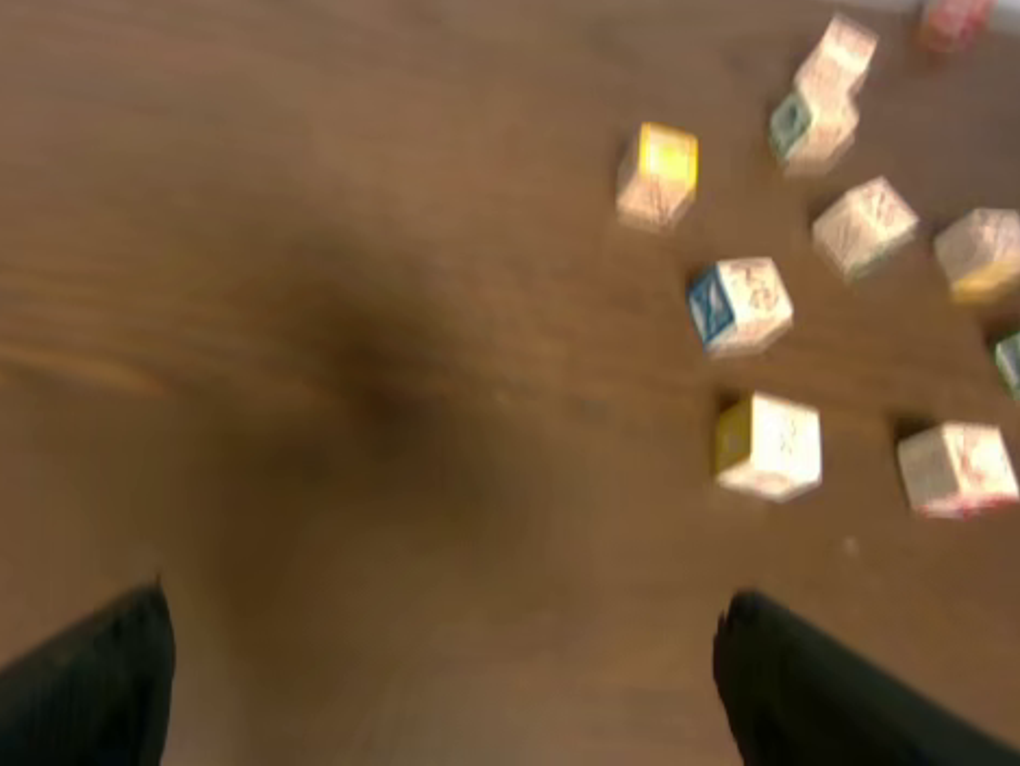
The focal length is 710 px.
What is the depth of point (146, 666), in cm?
8.7
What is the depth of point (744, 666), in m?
0.086
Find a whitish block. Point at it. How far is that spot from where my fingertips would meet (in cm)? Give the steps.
Where the fingertips would meet: pixel (439, 626), depth: about 9.5 cm
Whitish block: pixel (955, 464), depth: about 29.7 cm
Ahead = object depth - fingertip depth = 29.7 - 9.5 = 20.2 cm
Right of the fingertips: about 21.7 cm
Down from the fingertips: about 0.4 cm
Straight-line distance = sqrt(ahead^2 + right^2 + down^2) = sqrt(20.2^2 + 21.7^2 + 0.4^2) = 29.6 cm
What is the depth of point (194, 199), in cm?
31.6
